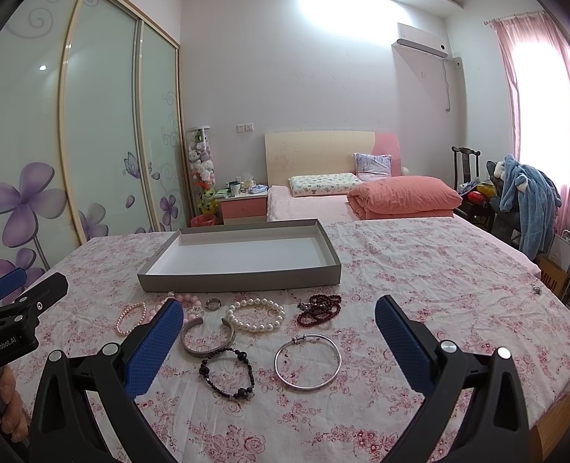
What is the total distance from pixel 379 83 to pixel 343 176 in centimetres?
122.2

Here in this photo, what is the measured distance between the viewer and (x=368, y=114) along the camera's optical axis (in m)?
2.19

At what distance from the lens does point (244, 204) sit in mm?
2130

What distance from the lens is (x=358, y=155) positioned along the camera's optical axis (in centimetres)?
220.4

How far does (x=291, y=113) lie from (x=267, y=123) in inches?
10.97

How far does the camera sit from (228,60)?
1.92m

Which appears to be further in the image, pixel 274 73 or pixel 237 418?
pixel 274 73

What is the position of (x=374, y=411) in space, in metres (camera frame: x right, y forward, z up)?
(0.080, 0.147, -0.158)

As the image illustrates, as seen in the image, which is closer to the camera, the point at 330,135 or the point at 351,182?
the point at 351,182

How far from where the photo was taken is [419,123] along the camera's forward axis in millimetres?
2217

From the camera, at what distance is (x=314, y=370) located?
200 millimetres

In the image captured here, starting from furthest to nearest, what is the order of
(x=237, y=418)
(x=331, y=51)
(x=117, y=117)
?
(x=331, y=51) > (x=117, y=117) > (x=237, y=418)

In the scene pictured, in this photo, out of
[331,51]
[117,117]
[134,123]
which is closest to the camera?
[117,117]

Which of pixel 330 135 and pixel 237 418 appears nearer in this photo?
pixel 237 418

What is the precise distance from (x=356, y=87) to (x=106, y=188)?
8.131ft

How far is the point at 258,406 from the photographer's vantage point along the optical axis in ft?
0.53

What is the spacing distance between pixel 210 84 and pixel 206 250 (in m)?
2.31

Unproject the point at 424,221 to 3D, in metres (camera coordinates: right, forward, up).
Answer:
(0.383, 0.551, 0.027)

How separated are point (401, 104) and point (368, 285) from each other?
8.839 feet

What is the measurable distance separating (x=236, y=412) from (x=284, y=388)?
5.1 centimetres

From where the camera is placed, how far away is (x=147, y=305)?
11.76 inches

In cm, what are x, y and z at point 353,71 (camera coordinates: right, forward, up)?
(75.5, 200.8, 175.3)

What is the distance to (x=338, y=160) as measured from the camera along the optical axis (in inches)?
90.25
